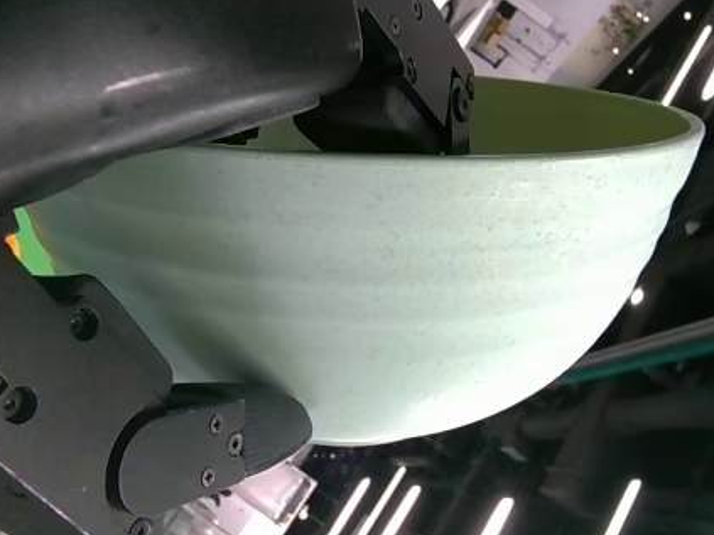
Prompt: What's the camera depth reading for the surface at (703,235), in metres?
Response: 5.08m.

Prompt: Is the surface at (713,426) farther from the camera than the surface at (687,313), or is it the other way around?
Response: It would be the surface at (687,313).

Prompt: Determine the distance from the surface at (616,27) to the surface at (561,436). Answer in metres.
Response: Around 3.78m, point to point.

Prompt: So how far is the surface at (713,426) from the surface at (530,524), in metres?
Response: Somewhere around 1.80m.

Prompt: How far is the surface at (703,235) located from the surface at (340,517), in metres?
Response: 4.31m

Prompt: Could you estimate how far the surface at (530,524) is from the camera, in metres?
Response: About 5.32m from the camera.

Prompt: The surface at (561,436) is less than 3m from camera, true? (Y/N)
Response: N

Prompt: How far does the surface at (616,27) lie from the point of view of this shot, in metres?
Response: It's about 6.06m away.

